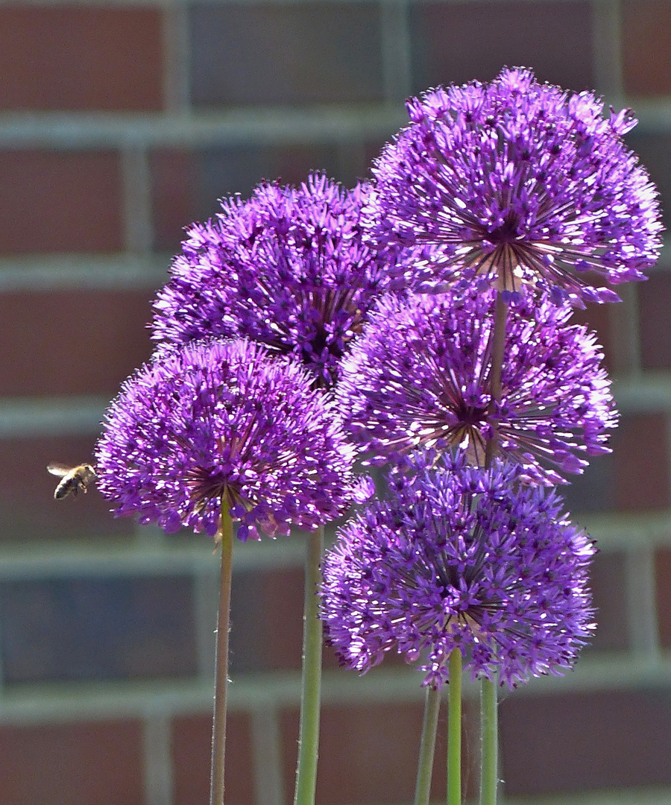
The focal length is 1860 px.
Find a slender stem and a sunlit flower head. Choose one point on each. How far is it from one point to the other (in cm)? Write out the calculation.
Slender stem: at (496, 364), depth ~ 54.7 cm
Sunlit flower head: at (517, 191), depth ~ 54.6 cm
Offset in the image plane ~ 5.1 cm
Depth offset = 54.7 - 54.6 = 0.1 cm
Distance = sqrt(offset in the image plane**2 + depth offset**2) = sqrt(5.1**2 + 0.1**2) = 5.1 cm
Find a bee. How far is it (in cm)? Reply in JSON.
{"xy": [71, 478], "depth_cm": 68.6}
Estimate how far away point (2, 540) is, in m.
0.85
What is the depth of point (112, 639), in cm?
85.3
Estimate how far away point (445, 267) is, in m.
0.56
